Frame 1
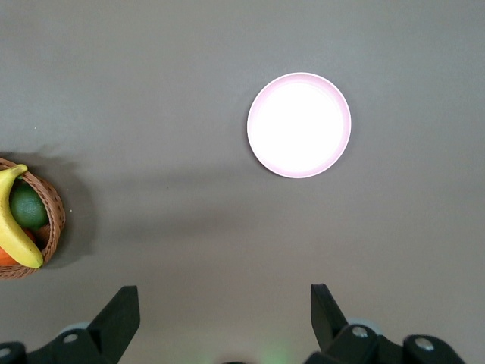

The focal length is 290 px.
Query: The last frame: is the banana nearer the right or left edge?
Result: left
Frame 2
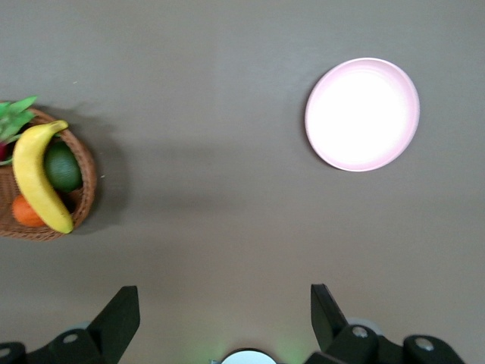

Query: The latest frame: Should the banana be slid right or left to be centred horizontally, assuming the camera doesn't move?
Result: right
